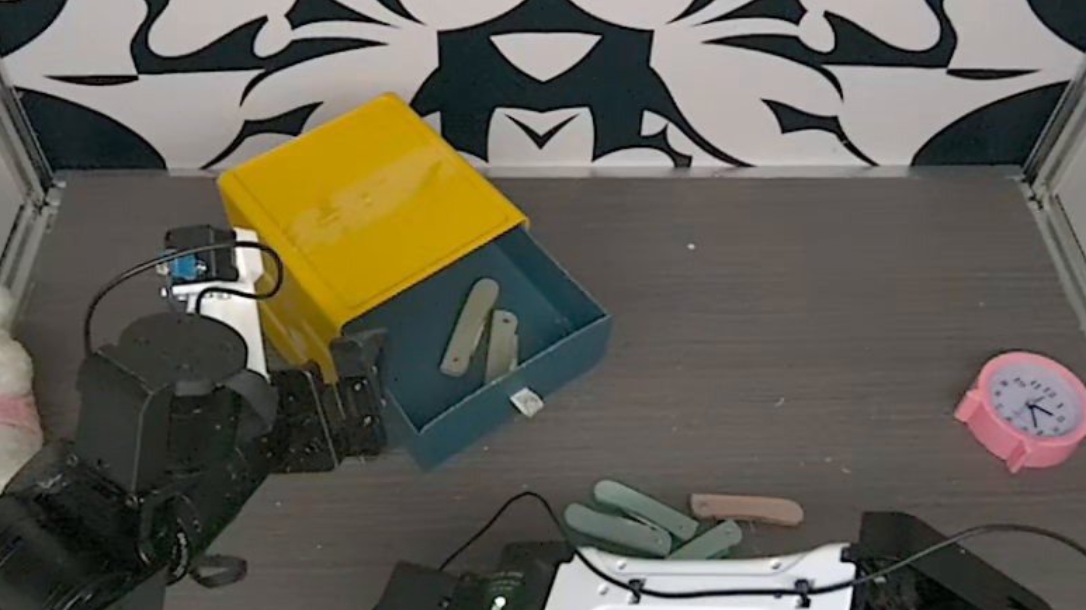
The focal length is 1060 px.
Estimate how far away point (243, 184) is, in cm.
90.9
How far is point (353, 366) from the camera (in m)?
0.589
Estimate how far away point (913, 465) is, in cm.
99.2
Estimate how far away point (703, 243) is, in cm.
117.7
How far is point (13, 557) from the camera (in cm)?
44.5
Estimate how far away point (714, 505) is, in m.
0.956
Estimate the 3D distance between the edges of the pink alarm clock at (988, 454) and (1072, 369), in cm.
12.0
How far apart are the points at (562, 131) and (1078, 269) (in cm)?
60.5
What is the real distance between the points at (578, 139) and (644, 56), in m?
0.132
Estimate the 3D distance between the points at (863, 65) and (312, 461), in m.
0.845
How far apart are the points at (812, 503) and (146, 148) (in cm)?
82.5
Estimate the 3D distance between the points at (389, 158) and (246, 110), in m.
0.336
